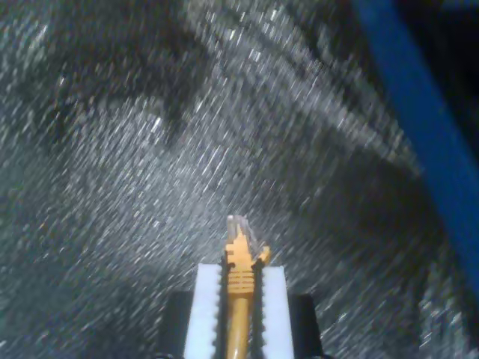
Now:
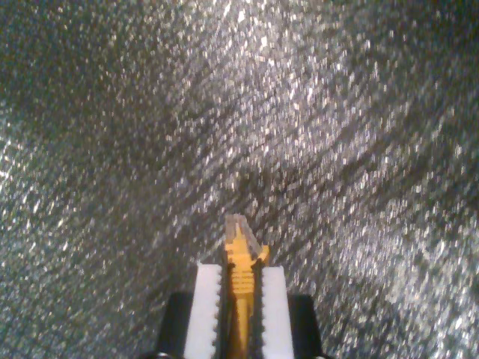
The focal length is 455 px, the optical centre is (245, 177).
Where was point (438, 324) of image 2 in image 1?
out of view
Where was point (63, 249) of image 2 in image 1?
out of view
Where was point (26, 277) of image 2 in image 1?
out of view
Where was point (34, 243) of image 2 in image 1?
out of view
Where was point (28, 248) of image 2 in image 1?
out of view
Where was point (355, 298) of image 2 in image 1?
out of view
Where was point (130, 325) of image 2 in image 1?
out of view
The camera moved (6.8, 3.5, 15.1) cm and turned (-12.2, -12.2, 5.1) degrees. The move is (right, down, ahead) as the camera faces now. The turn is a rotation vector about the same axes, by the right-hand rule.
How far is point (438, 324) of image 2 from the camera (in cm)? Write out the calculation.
Match in image 1: out of view, so can't triangulate
Depth ≈ 22.1 cm
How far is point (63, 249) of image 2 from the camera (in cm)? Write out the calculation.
Match in image 1: out of view, so can't triangulate
Depth ≈ 25.6 cm
